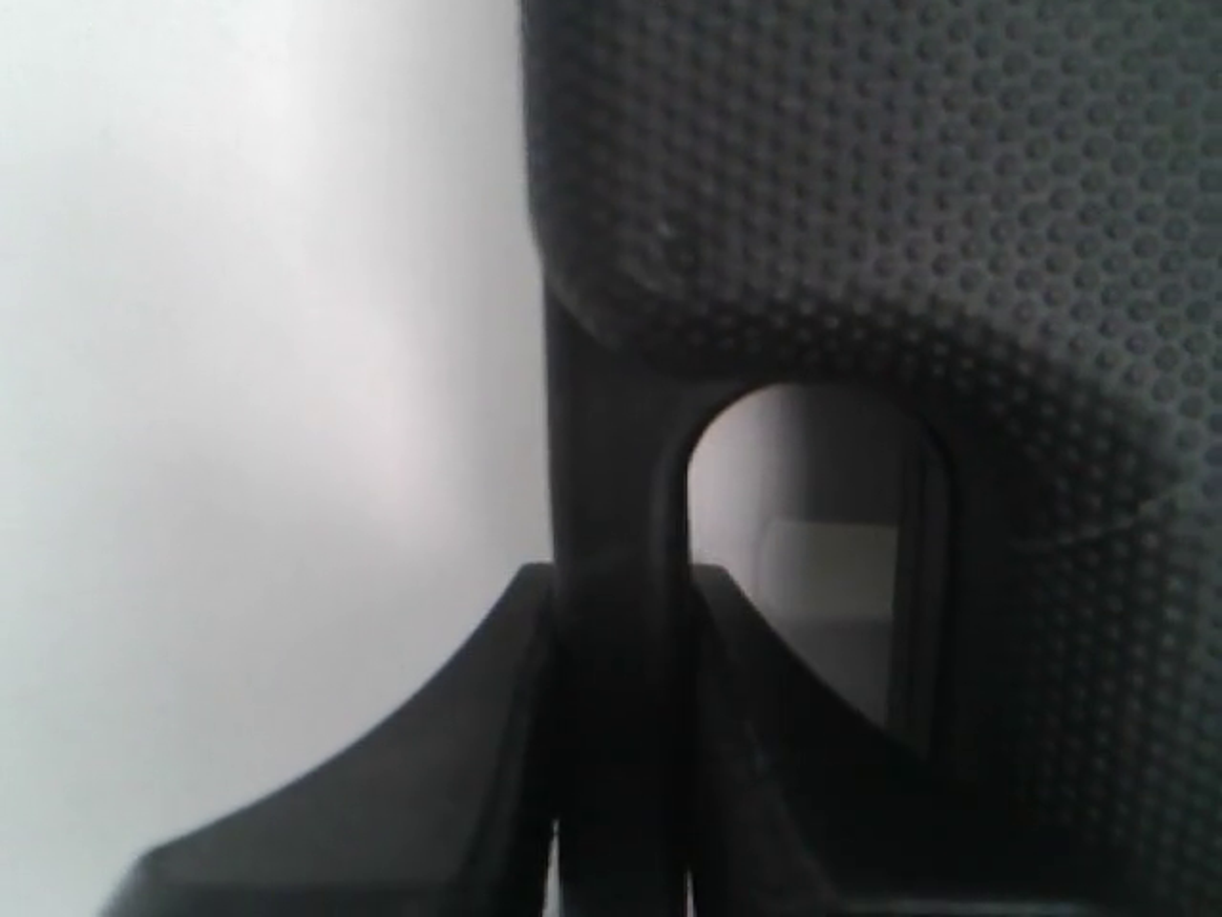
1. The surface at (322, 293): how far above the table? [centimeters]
0.0 centimeters.
